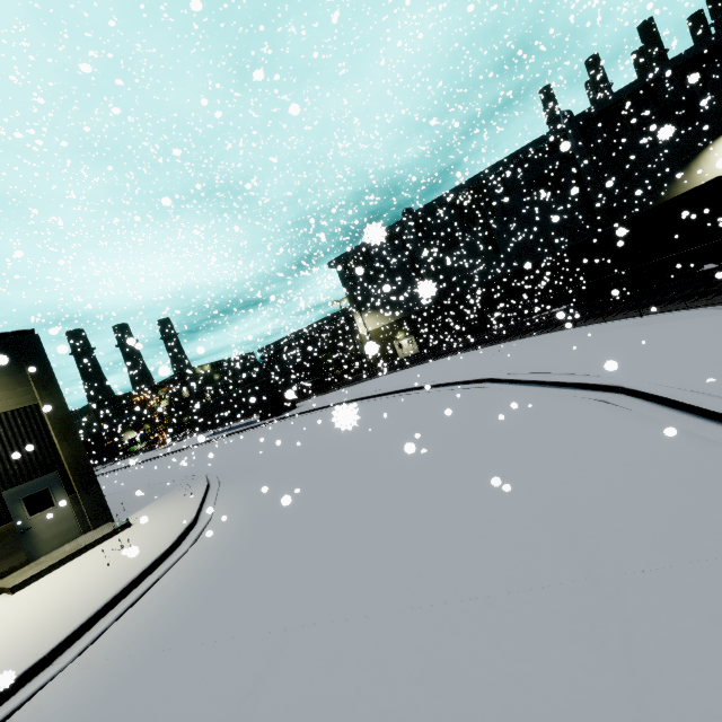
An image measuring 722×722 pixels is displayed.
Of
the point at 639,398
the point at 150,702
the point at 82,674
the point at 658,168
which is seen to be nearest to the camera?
the point at 150,702

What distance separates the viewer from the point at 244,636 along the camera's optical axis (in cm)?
493

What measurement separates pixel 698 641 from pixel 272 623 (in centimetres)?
467

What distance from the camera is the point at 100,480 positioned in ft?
134

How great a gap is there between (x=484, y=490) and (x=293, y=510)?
4.82 meters

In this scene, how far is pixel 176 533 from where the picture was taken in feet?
31.7

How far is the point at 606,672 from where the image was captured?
2.84 metres

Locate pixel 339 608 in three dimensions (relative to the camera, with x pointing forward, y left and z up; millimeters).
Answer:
(4781, 291, -3280)

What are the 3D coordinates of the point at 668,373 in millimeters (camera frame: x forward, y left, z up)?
(7719, -6573, -277)

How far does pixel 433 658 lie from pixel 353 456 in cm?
812

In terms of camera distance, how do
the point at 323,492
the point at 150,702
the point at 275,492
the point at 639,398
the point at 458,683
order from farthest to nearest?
the point at 275,492
the point at 323,492
the point at 639,398
the point at 150,702
the point at 458,683

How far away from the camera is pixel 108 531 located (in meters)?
11.9

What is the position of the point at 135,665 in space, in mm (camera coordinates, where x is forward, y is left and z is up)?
(5230, 3261, -4405)

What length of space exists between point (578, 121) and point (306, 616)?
42237mm

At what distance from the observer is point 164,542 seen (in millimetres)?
9344

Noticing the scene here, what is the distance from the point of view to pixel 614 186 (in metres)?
32.4

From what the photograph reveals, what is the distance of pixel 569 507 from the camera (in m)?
5.04

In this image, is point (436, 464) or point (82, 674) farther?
point (436, 464)

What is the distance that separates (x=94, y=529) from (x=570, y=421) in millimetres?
15878

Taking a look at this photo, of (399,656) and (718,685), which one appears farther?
(399,656)

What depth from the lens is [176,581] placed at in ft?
24.5

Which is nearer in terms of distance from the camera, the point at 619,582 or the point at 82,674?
the point at 619,582

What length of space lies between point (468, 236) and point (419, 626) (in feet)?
127
